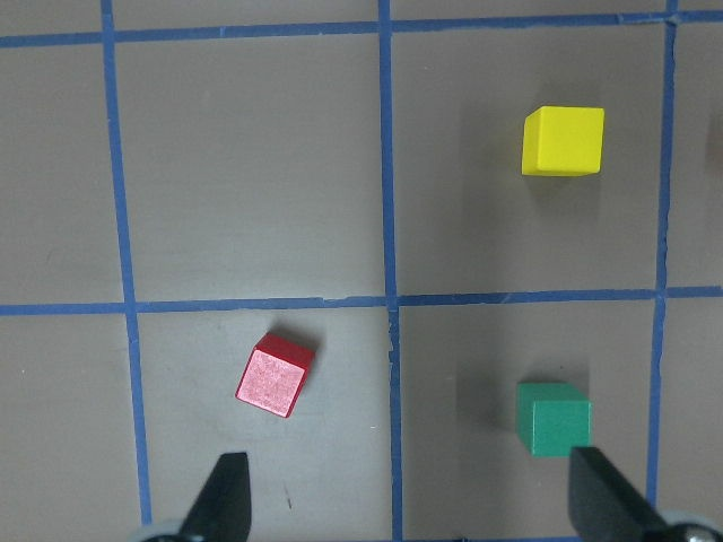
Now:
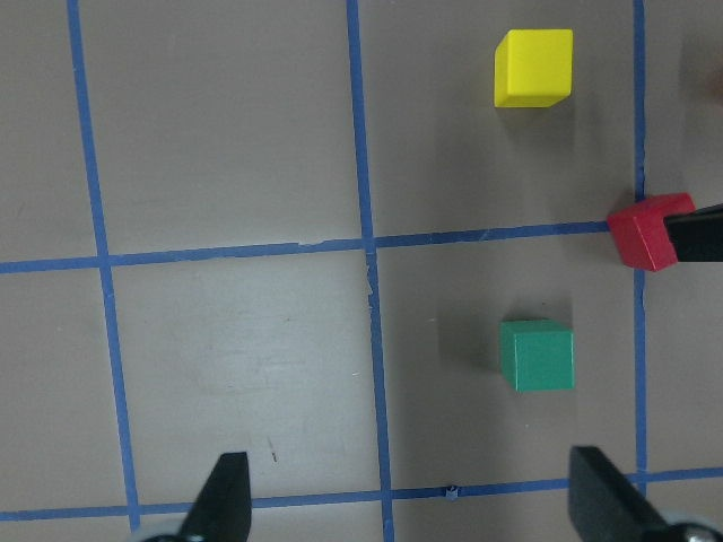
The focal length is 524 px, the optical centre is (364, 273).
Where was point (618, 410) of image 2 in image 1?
[629, 473]
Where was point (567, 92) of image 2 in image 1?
[596, 169]
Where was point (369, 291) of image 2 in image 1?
[391, 348]
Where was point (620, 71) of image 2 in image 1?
[648, 144]
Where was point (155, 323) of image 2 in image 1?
[178, 370]
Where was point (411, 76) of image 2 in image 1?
[441, 140]
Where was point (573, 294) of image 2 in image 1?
[590, 358]
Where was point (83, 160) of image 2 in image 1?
[114, 209]
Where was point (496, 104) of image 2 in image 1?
[523, 172]
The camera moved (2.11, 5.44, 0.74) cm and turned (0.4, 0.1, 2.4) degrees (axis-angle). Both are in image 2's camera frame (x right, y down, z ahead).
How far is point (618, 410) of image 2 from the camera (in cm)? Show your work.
In image 1: (629, 473)
Lens distortion: small
Corrected for the turn = (629, 473) rotated by (-0.4, -0.1, -2.4) degrees = (637, 466)
Disparity in y = 466 - 410 = 56 px
Pixels from centre = 466 - 273 = 193 px
Depth = (focal length * move down - pixels from centre * move ahead) / disparity = (524 * 5.44 - 193 * 0.74) / 56 = (2850.56 - 142.82) / 56 = 2707.74 / 56 = 48.4 cm
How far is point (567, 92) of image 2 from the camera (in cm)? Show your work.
In image 1: (596, 169)
Lens distortion: small
Corrected for the turn = (596, 169) rotated by (-0.4, -0.1, -2.4) degrees = (590, 163)
Disparity in y = 163 - 92 = 71 px
Pixels from centre = 163 - 273 = -110 px
Depth = (focal length * move down - pixels from centre * move ahead) / disparity = (524 * 5.44 - (-110) * 0.74) / 71 = (2850.56 - (-81.4)) / 71 = 2931.96 / 71 = 41.3 cm
